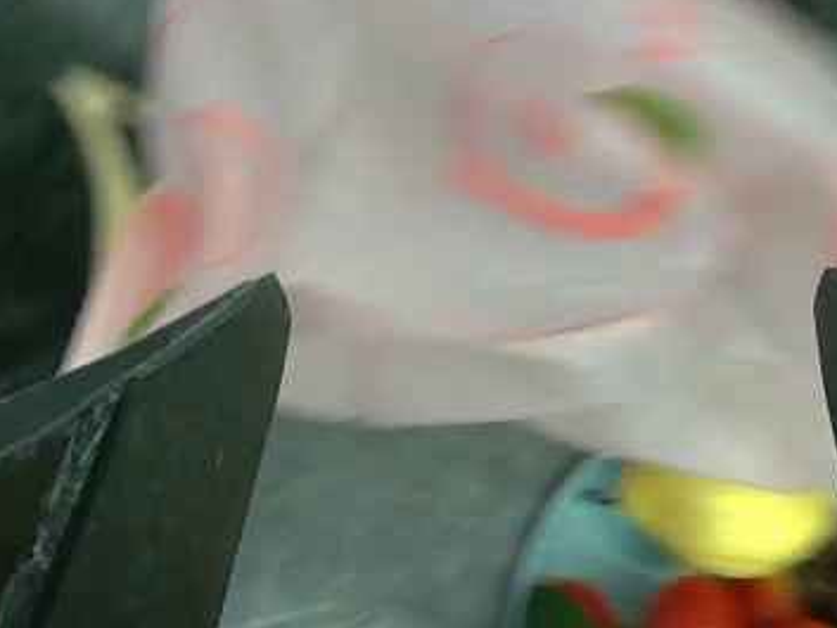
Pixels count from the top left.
**Question:** To slide the lemon away from the centre of the photo, which side of it should I push, left or right?
**Answer:** Left.

**Question:** Do you agree or disagree: the gripper isn't to the left of the lemon in the wrist camera image.
**Answer:** Disagree.

